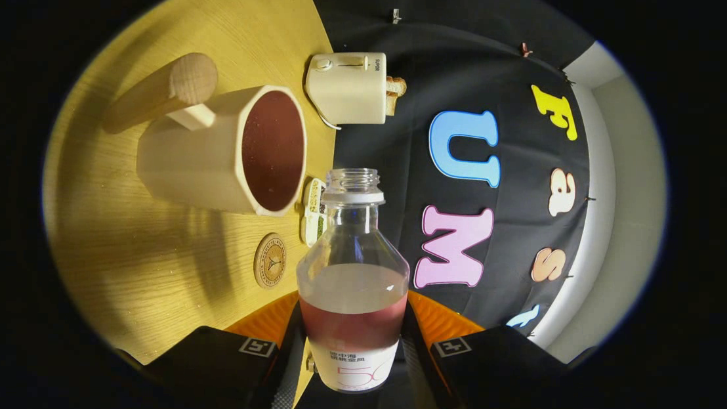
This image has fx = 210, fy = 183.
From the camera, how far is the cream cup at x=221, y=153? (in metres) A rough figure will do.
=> Approx. 0.07 metres.
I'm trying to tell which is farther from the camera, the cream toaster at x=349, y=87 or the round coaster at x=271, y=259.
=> The cream toaster.
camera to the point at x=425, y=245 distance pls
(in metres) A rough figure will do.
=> Approx. 0.73 metres.
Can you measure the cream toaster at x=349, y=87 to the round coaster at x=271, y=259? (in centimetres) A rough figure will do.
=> Approx. 37 centimetres.
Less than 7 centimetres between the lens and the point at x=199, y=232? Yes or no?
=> No.
